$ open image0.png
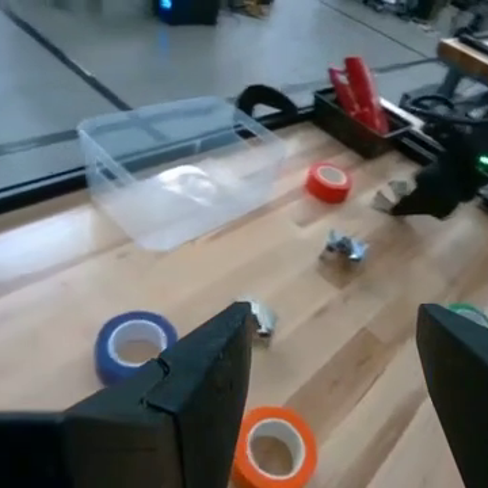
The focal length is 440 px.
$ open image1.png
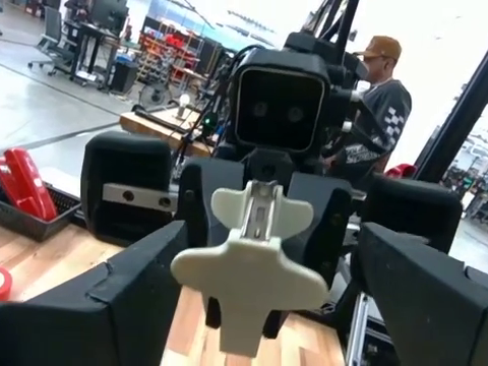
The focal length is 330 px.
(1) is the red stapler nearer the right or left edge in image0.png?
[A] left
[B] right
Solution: B
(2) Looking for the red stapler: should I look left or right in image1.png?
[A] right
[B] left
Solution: B
